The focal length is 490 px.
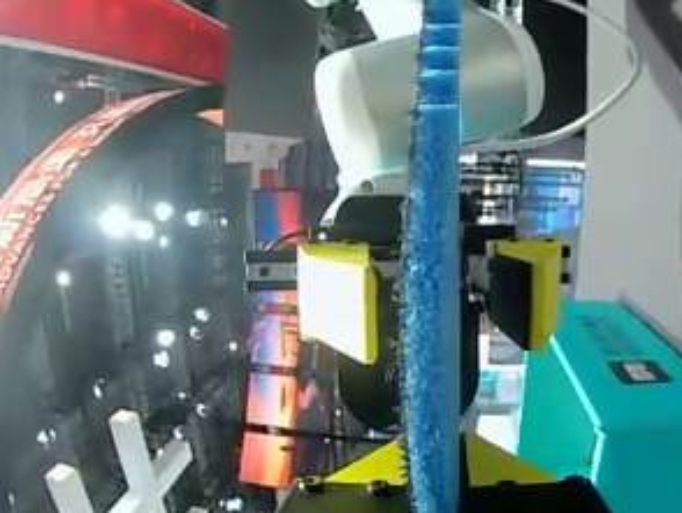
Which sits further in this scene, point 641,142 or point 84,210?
point 84,210

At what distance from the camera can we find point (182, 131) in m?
5.606

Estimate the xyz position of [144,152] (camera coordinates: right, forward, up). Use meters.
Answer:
(-2.258, 5.154, 1.131)

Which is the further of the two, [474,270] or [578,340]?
[578,340]

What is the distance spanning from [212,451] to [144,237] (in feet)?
10.383

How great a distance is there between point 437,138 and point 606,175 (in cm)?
77.7

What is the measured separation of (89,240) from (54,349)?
1.157 metres

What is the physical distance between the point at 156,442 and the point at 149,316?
161.3cm

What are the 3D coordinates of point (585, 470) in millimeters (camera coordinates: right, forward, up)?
(389, 688, -363)

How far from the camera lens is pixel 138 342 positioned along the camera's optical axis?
5.467 meters

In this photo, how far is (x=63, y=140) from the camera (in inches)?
171.18

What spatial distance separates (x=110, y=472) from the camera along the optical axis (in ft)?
16.132

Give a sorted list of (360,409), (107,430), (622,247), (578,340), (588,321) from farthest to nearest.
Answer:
(107,430) → (622,247) → (588,321) → (578,340) → (360,409)

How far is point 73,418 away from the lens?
450.5 cm

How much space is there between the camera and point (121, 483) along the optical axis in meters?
5.057

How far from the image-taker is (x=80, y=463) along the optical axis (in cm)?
451.4

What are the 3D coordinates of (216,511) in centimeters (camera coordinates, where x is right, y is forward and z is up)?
(-205.0, 648.4, -369.9)

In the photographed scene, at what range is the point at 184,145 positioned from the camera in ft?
18.727

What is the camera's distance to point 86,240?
4639 millimetres

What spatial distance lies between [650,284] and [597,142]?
347 millimetres

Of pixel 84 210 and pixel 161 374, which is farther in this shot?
pixel 161 374

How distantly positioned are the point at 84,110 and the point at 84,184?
80.4cm

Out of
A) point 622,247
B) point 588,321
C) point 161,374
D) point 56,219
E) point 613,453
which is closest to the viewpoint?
point 613,453
